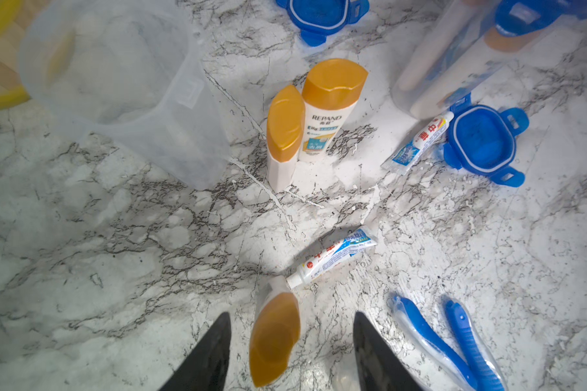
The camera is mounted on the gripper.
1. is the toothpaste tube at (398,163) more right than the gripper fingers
yes
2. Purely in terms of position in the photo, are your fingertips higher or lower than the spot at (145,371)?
higher
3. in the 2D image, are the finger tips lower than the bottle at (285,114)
yes
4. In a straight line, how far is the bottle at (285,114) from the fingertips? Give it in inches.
4.1in
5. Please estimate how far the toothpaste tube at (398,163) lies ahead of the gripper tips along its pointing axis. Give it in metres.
0.175m
